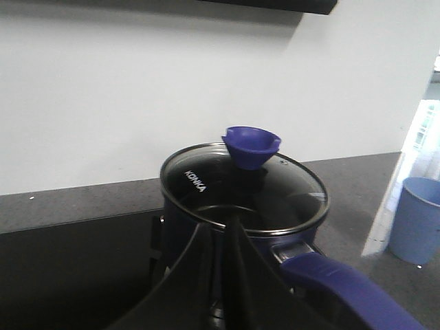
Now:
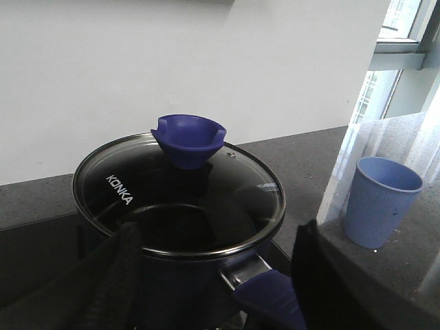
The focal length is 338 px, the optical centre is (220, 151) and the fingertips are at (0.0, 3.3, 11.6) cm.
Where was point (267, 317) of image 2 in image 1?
[308, 279]
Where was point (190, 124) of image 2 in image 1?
[252, 134]
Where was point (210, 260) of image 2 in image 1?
[263, 237]
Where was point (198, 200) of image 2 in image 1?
[254, 195]
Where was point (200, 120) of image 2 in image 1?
[260, 131]
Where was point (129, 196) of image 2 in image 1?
[203, 186]
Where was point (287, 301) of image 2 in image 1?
[325, 268]
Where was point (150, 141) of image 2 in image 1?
[218, 150]
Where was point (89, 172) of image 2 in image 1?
[171, 168]
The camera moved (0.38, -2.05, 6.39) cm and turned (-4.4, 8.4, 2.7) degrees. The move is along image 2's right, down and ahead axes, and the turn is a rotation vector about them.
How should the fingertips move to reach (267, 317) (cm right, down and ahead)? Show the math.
Match in image 1: (308, 279)
Lens distortion: small
Corrected for the turn = (308, 279) rotated by (4.4, -8.4, -2.7) degrees = (260, 244)
Disparity in y = 244 − 317 = -73 px
Pixels from centre = 244 − 151 = 93 px
Depth = (focal length × move down − pixels from centre × move ahead) / disparity = (338 × (-2.05) − 93 × 6.39) / (-73) = (-692.9 − 594.27) / (-73) = -1287.17 / (-73) = 17.6 cm
Right of the camera = (x − centre x) × depth / focal length = (267 − 220) × 17.6 / 338 = 2.4 cm
Down from the camera = (y − centre y) × depth / focal length = (317 − 151) × 17.6 / 338 = 8.6 cm
Offset = (right, down, depth) − fingertips = (2.4, 8.6, 17.6) − (0.0, 3.3, 11.6) = (2.4, 5.3, 6.0) cm
Between the fingers? no
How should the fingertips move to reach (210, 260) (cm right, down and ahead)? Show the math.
Match in image 1: (263, 237)
Lens distortion: small
Corrected for the turn = (263, 237) rotated by (4.4, -8.4, -2.7) degrees = (216, 208)
Disparity in y = 208 − 260 = -52 px
Pixels from centre = 208 − 151 = 57 px
Depth = (focal length × move down − pixels from centre × move ahead) / disparity = (338 × (-2.05) − 57 × 6.39) / (-52) = (-692.9 − 364.23) / (-52) = -1057.13 / (-52) = 20.3 cm
Right of the camera = (x − centre x) × depth / focal length = (210 − 220) × 20.3 / 338 = -0.6 cm
Down from the camera = (y − centre y) × depth / focal length = (260 − 151) × 20.3 / 338 = 6.5 cm
Offset = (right, down, depth) − fingertips = (-0.6, 6.5, 20.3) − (0.0, 3.3, 11.6) = (-0.6, 3.2, 8.7) cm
Between the fingers? no
